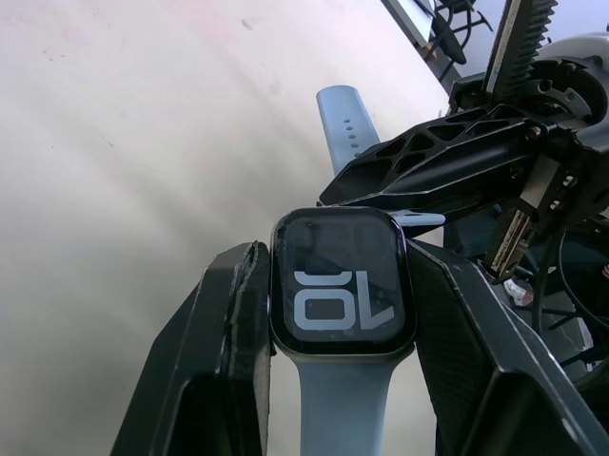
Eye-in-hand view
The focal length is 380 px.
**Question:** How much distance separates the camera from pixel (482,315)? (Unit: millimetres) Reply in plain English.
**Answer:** Looking through the camera, pixel (482,315) is about 62 millimetres away.

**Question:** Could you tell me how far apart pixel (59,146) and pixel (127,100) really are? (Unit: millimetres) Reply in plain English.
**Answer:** The actual distance between pixel (59,146) and pixel (127,100) is close to 43 millimetres.

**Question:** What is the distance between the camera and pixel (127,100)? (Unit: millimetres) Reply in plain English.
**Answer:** The photo places pixel (127,100) at a depth of 175 millimetres.

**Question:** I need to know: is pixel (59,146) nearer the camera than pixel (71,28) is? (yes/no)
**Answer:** Yes.

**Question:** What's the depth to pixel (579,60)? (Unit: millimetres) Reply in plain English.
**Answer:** The distance from the camera to pixel (579,60) comes out to 124 millimetres.

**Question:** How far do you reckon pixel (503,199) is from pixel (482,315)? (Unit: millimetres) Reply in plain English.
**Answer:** Pixel (503,199) and pixel (482,315) sit about 80 millimetres from each other.

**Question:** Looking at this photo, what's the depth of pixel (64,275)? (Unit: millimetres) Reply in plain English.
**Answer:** Measured from the camera, pixel (64,275) is 127 millimetres away.

